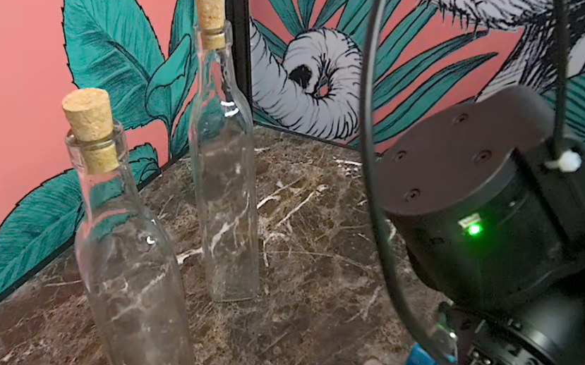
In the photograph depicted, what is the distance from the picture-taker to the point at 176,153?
75.8 cm

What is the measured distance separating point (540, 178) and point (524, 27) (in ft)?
1.709

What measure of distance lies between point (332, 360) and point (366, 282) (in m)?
0.103

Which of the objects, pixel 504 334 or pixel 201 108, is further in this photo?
pixel 201 108

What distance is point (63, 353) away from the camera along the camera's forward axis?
422 mm

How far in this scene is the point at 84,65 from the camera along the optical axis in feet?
1.842

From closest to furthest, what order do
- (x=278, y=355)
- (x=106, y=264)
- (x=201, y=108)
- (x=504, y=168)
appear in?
(x=504, y=168) < (x=106, y=264) < (x=201, y=108) < (x=278, y=355)

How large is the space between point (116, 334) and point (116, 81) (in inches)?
16.93

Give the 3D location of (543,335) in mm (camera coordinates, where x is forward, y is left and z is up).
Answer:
(209, -102, -60)

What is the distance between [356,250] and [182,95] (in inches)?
14.73

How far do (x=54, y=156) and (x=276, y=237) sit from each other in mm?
284

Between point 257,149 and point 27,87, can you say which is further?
point 257,149

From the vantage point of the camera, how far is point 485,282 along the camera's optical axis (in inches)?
7.48

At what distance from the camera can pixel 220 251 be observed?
0.439 m

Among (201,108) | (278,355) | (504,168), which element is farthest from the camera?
(278,355)

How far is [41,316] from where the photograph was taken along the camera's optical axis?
1.496 feet

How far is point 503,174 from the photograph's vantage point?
0.173 meters

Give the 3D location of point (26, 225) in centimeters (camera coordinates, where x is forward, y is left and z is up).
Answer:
(52.7, 31.9, -4.9)

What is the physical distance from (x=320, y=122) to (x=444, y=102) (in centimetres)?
20.4

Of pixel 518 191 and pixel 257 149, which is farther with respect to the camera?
pixel 257 149

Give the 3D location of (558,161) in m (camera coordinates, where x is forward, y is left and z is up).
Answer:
(0.172, -0.087, 0.006)

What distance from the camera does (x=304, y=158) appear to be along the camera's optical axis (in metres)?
0.703

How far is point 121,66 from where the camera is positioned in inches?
24.32
